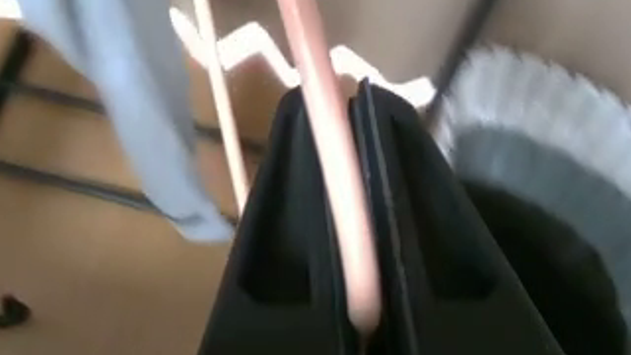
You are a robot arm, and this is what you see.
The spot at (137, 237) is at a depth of 106.8cm.
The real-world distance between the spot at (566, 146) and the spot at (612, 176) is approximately 6.3cm.
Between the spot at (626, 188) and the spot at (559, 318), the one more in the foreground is the spot at (626, 188).
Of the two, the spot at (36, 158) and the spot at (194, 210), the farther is the spot at (36, 158).
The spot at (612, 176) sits 80.3cm from the camera.
